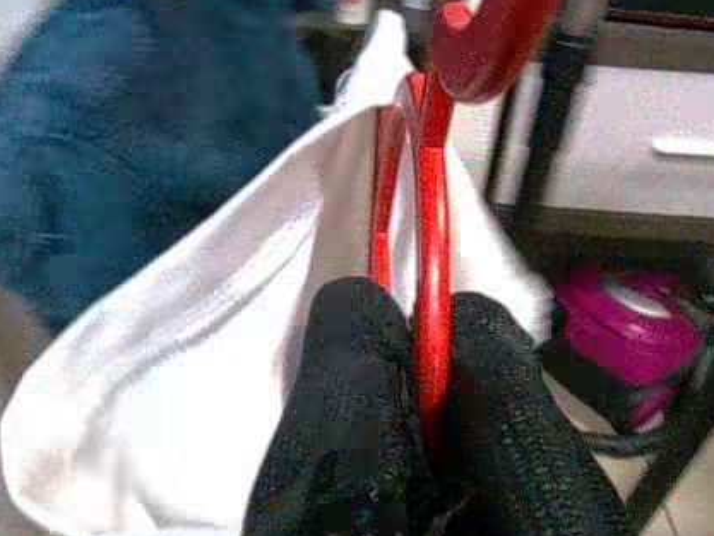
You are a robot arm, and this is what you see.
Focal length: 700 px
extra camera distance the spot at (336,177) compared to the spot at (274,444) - 8.2 centimeters.
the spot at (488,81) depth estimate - 6.7 centimeters.
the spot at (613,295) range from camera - 101.0 centimeters.
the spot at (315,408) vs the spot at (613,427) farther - The spot at (613,427).
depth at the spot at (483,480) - 6.3 centimeters.
